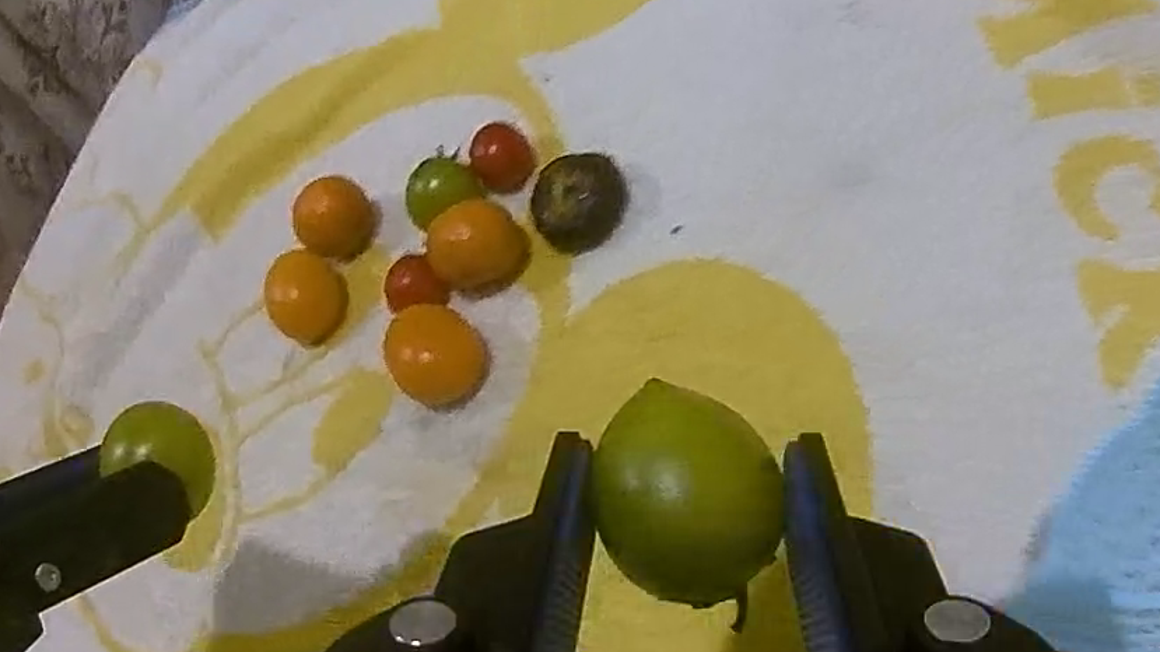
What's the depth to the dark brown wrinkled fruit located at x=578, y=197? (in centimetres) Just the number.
33
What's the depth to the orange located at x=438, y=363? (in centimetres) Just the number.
31
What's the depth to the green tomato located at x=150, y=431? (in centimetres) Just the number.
16
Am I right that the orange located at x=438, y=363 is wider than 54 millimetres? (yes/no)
no
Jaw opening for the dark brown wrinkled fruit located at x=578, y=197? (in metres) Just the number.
0.04
